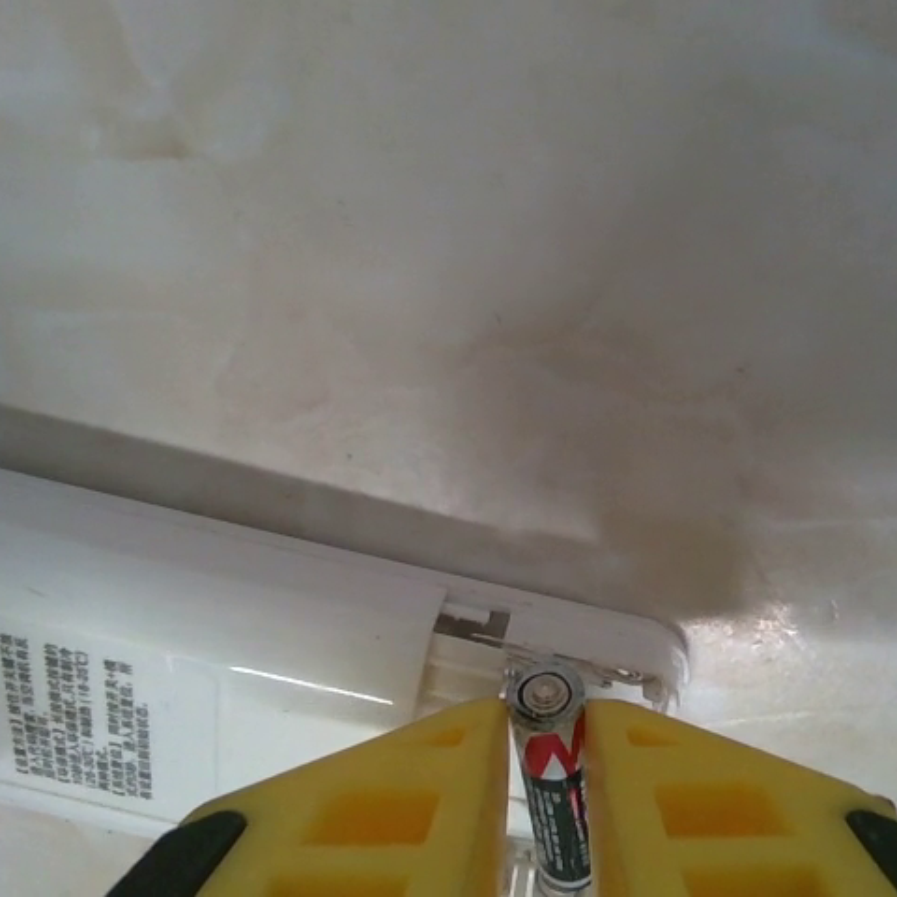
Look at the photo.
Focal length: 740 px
[request] Across and up/down, how far is the black-and-red battery located at [557, 795] from where the TCP is pointing in centimeters?
[reply] Roughly 0.1 cm right and 0.9 cm down.
